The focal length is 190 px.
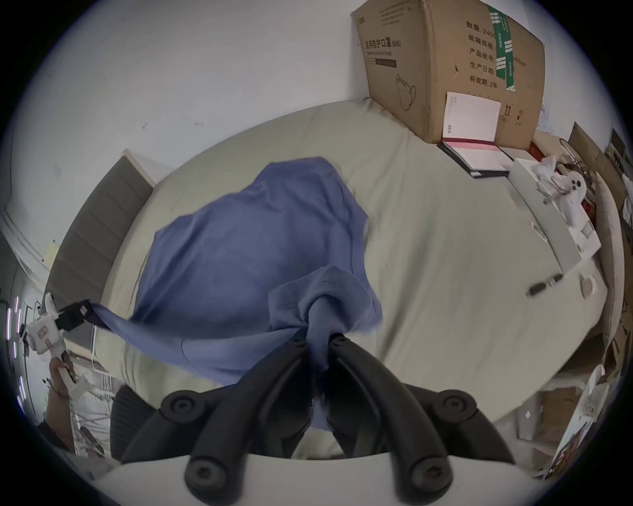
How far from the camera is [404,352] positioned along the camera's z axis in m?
0.193

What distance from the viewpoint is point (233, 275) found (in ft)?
1.014

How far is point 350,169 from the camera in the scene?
39.1 centimetres

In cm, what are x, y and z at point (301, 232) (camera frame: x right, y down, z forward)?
(-2.6, -3.6, 32.4)

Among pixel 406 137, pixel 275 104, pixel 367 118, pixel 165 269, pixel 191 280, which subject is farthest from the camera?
pixel 275 104

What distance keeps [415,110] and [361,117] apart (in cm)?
22.6

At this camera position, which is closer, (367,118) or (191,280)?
(191,280)

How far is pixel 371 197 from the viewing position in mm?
331

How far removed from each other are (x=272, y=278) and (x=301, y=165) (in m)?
0.273

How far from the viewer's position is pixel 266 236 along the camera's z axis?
1.117ft

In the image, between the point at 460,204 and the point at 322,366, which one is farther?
the point at 460,204

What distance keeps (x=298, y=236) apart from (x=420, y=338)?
246 mm

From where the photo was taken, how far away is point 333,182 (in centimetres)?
36.0

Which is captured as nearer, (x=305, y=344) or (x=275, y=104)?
(x=305, y=344)

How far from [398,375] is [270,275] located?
0.231 meters

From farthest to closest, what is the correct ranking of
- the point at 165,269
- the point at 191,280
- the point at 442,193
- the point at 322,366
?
the point at 165,269 → the point at 191,280 → the point at 442,193 → the point at 322,366

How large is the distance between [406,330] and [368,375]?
0.585ft

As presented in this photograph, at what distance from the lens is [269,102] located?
2.424 ft

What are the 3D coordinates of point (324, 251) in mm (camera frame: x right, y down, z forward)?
(13, -2, 293)

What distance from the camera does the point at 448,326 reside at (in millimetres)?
190

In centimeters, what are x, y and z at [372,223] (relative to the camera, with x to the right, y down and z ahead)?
(9.3, -4.9, 30.1)

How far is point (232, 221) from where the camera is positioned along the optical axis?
0.389m

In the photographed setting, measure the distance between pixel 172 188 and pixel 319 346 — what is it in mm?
1022
